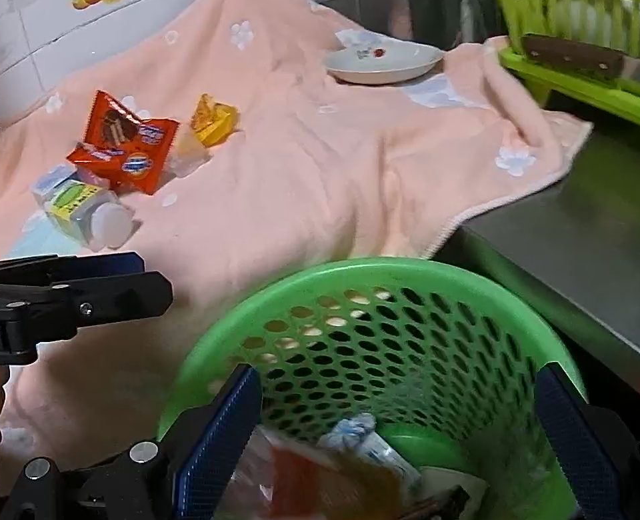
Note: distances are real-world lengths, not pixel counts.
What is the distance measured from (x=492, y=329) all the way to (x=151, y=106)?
24.78 inches

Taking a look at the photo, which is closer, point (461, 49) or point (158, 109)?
point (461, 49)

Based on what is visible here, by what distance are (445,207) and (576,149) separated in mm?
164

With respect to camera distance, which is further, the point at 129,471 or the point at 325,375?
the point at 325,375

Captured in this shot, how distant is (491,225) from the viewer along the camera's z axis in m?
0.281

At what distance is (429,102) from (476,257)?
265 mm

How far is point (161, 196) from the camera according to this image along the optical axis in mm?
422

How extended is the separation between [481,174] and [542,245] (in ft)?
0.286

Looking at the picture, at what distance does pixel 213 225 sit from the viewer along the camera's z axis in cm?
34.7

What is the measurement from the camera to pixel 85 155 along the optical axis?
1.280 feet

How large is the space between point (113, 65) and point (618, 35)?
730 mm

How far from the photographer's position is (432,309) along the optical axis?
318mm

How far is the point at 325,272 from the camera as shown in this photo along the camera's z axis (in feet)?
1.072

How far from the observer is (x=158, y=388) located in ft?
1.049

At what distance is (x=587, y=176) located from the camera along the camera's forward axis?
29.9 cm

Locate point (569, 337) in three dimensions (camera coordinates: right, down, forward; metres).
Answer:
(0.160, 0.052, 0.228)

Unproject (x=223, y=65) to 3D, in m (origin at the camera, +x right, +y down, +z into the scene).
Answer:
(-0.168, -0.311, 0.601)

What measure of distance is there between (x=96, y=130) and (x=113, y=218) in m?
0.125

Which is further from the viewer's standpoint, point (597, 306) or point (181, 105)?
point (181, 105)

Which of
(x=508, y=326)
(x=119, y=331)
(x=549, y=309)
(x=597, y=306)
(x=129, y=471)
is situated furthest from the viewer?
(x=119, y=331)

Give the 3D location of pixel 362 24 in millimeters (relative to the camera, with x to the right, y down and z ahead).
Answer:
(69, -488, 750)

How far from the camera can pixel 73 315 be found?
0.450 ft

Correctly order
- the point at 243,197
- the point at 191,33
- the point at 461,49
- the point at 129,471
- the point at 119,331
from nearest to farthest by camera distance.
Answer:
1. the point at 129,471
2. the point at 119,331
3. the point at 243,197
4. the point at 461,49
5. the point at 191,33
